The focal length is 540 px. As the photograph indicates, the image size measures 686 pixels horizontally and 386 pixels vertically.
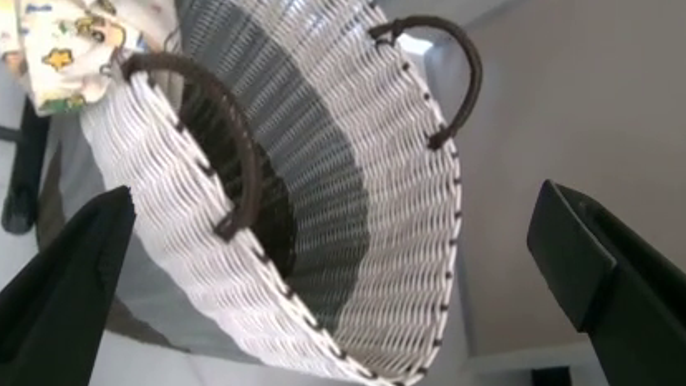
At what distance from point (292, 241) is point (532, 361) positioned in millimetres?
590

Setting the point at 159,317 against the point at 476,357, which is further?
the point at 476,357

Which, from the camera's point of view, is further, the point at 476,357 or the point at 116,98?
the point at 476,357

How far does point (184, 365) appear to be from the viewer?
0.772 meters

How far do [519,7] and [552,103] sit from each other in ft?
0.863

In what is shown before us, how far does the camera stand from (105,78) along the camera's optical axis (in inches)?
15.18

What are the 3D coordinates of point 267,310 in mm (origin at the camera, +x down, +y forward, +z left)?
(93, 418, 60)

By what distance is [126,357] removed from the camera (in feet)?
2.373

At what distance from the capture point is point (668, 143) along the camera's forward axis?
997 millimetres

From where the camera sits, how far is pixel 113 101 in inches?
15.70

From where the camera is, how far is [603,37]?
112.0 cm

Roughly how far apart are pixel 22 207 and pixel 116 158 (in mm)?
359

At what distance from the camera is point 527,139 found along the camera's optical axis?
46.74 inches

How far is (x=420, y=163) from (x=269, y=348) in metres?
0.263

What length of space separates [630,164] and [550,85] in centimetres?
24.4

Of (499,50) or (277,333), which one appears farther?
(499,50)

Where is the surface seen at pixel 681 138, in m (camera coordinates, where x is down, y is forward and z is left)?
(-0.094, 0.985, -0.584)

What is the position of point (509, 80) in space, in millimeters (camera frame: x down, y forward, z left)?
(-252, 1253, -370)

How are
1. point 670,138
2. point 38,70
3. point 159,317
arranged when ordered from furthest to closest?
point 670,138, point 159,317, point 38,70

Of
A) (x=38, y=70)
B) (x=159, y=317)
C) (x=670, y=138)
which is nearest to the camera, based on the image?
(x=38, y=70)

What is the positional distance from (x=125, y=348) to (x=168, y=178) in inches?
17.25

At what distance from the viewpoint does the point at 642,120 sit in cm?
103.6

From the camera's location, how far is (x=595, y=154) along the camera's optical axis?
1.081 meters
